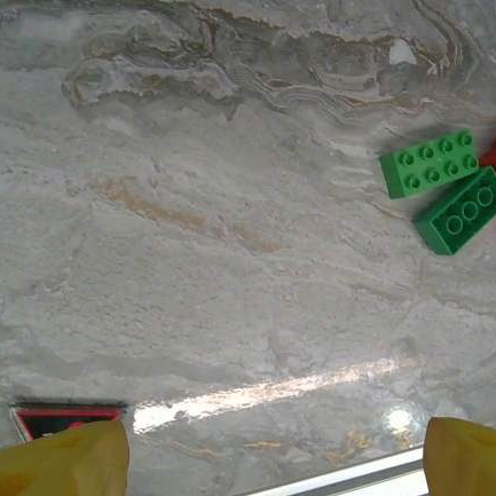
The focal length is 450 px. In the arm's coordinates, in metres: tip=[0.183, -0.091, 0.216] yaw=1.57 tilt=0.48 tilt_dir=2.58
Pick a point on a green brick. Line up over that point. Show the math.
Green brick: at (418, 168)
Going straight down, the gripper lands at: (190, 315)
Gap right in the image ≈ 0.153 m
Gap up in the image ≈ 0.097 m
Image right, in the arm's axes = (cos(yaw), sin(yaw)) = (cos(1.57), sin(1.57)) = (0.001, 1.000)
Image up, in the arm's axes = (-sin(yaw), cos(yaw)) = (-1.000, 0.001)
Move = gap right × image right + gap up × image up = 0.153 × (0.001, 1.000) + 0.097 × (-1.000, 0.001) = (-0.097, 0.153) m
Target = tip + move = (0.183, -0.091) + (-0.097, 0.153) = (0.086, 0.062) m
Distance to move = √((-0.097)² + 0.153²) = 0.181 m
Lined up already (within 0.02 m)? 0.181 ≥ 0.02, so no
